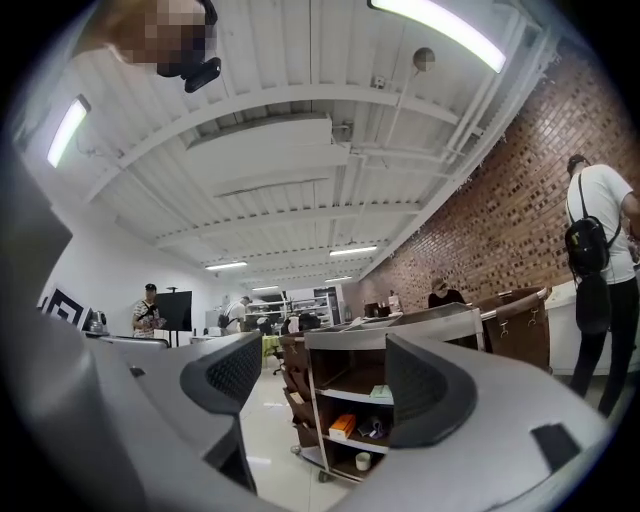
> Camera distance of the surface at (223,172)? No need to be exact.
Approximately 1.3 m.
> How far off is the surface at (441,160) from whoever took this picture? No need to be exact.
Approximately 1.5 m.
> does the surface at (434,146) sit closer to the lens than the surface at (297,329) does
Yes or no?
Yes.
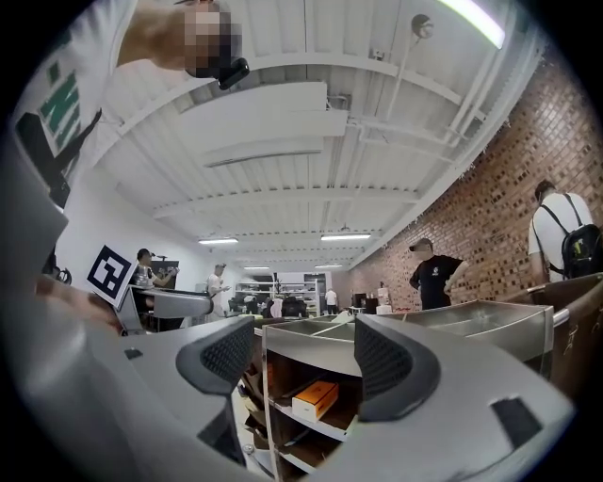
> Camera distance of the surface at (273,260)? No need to be exact.
Approximately 4.5 m.
> How far off is the surface at (333,152) from whoever took this picture? No need to be exact.
Approximately 1.7 m.
> does the surface at (178,184) sit closer to the lens than the surface at (318,230) does
Yes or no?
Yes.
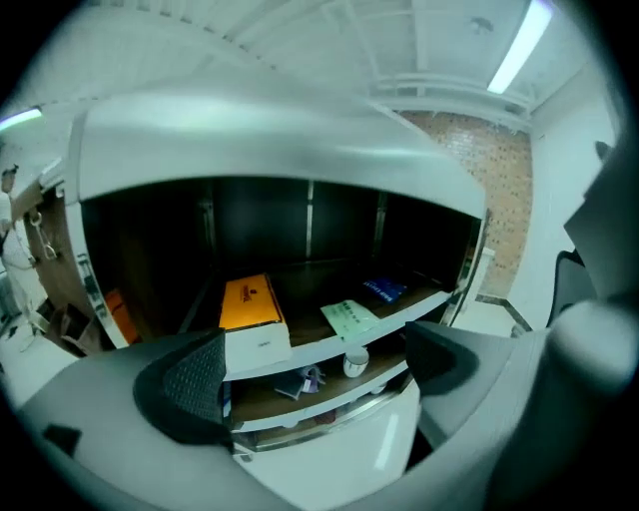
> Camera distance of the small cup at (354,364)? No need to be exact.
Approximately 0.4 m.
> How far off is the surface at (319,388) from whoever took this picture? No need to be exact.
Approximately 0.3 m.
> does the surface at (384,170) sit closer to the lens than the surface at (215,203) does
Yes or no?
Yes.
